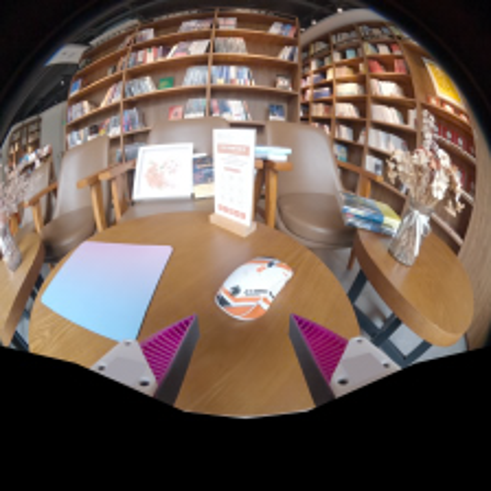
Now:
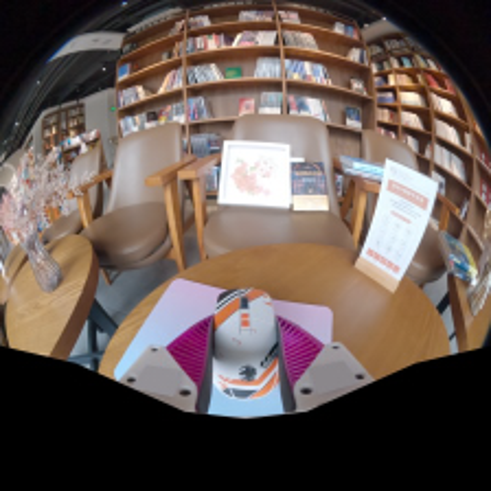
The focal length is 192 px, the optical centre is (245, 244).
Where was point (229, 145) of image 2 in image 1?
[143, 150]
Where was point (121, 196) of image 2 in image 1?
[64, 204]
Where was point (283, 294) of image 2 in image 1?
[143, 242]
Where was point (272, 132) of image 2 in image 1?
[180, 134]
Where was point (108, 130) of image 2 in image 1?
[58, 145]
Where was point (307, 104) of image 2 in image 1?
[229, 106]
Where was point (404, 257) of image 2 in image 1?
[245, 203]
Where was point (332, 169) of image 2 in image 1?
hidden
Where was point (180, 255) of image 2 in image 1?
hidden
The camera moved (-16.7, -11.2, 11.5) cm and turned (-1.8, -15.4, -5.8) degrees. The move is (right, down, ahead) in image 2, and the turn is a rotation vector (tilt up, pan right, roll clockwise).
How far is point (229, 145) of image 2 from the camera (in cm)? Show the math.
Same point in image 1: (143, 150)
Lens distortion: too large to triangulate
Estimated depth ≈ 73.6 cm
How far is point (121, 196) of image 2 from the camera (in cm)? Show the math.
Same point in image 1: (64, 204)
Lens distortion: too large to triangulate
Estimated depth ≈ 85.3 cm
